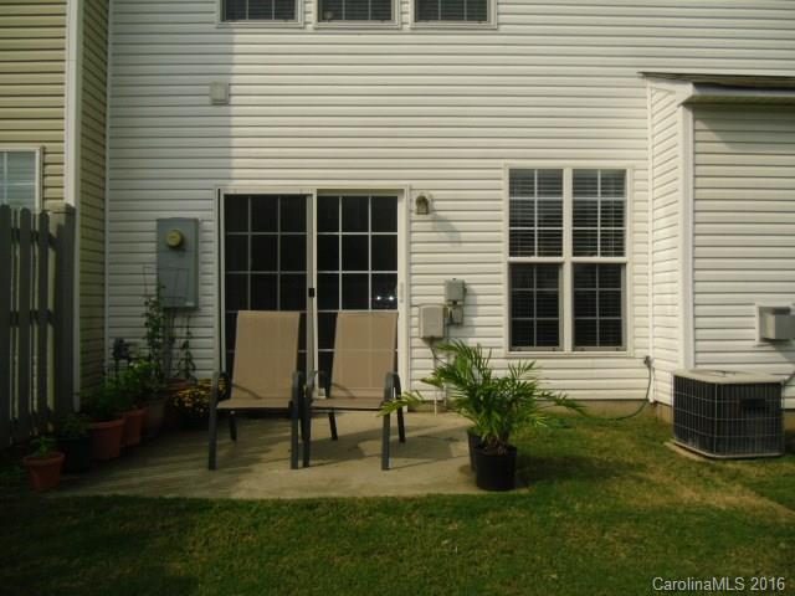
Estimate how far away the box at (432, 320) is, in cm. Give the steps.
Edge pixels: (432, 304), (432, 340)
Actual span ~ 34.5 cm
Span in pixels = 340 - 304 = 36 px
Focal length ~ 620 px
Depth = focal length * actual span / span in pixels = 620 * 34.5 / 36 = 594.2 cm
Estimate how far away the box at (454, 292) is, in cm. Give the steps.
Edge pixels: (455, 278), (455, 303)
Actual span ~ 23.9 cm
Span in pixels = 303 - 278 = 25 px
Depth = focal length * actual span / span in pixels = 620 * 23.9 / 25 = 592.7 cm
